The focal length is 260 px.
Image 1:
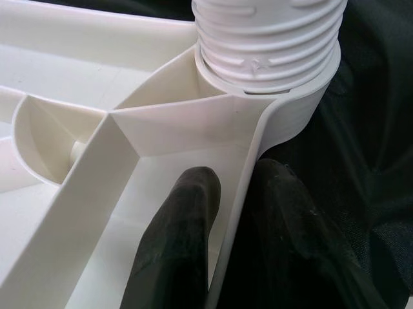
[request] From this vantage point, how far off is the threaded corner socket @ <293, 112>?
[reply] 10.2 cm
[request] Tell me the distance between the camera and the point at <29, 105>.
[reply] 12.6 cm
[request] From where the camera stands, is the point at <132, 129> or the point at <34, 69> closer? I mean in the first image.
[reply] The point at <132, 129>
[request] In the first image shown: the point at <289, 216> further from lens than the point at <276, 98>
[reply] No
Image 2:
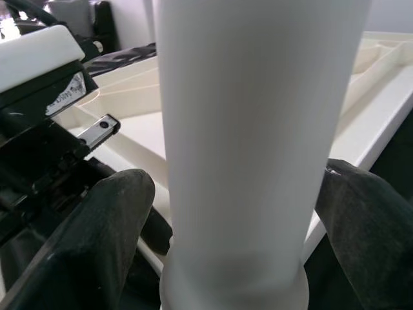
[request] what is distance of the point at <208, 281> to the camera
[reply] 7.3 cm
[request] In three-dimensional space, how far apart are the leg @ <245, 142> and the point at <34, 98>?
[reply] 8.8 cm
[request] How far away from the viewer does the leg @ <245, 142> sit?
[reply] 5.7 cm
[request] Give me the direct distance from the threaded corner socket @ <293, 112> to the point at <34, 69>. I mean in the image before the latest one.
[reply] 18.7 cm
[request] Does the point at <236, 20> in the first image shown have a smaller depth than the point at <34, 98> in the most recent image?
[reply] Yes
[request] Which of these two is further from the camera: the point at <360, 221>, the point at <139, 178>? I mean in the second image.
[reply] The point at <139, 178>
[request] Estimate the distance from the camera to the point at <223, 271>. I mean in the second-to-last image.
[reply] 6.5 cm
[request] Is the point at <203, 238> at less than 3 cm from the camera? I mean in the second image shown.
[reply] No
